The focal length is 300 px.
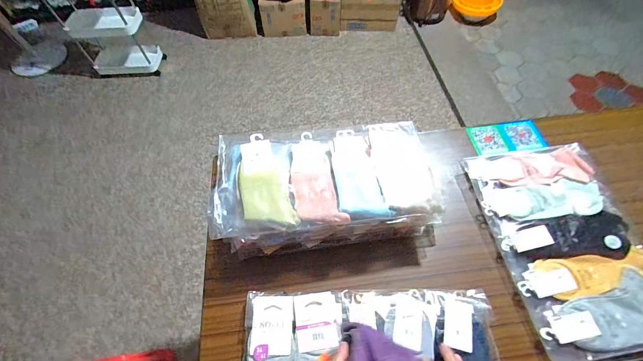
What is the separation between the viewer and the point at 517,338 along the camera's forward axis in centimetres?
55.6

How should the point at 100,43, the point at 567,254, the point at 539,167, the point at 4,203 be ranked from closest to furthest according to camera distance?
the point at 567,254
the point at 539,167
the point at 4,203
the point at 100,43

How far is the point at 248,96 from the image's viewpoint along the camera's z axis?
1907 mm

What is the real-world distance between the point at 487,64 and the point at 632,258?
1670 mm

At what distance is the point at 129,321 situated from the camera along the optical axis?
1.261 m

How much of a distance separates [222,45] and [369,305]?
2.138 meters

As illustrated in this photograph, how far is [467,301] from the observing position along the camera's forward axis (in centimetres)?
55.9

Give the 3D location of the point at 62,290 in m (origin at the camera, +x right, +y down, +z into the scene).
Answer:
(-1.171, 0.498, 1.367)

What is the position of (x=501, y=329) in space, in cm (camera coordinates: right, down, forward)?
(34.2, 28.5, 57.7)

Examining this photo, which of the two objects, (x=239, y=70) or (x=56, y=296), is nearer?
(x=56, y=296)

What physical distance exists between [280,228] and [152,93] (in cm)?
183.1

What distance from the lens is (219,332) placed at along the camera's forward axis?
22.47 inches

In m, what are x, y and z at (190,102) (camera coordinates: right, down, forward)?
(-0.824, -0.494, 1.907)

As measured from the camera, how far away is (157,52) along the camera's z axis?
2.044 metres

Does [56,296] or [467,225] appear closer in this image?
[467,225]

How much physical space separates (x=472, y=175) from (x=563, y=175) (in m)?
0.179

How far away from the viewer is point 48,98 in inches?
79.35

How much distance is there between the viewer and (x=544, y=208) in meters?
0.625

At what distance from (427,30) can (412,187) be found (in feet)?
6.063

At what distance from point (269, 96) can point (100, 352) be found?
4.913 ft

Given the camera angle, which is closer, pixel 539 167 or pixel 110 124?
pixel 539 167

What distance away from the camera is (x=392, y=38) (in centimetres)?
209.8

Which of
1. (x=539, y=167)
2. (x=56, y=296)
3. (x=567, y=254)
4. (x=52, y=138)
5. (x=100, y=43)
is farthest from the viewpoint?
(x=100, y=43)
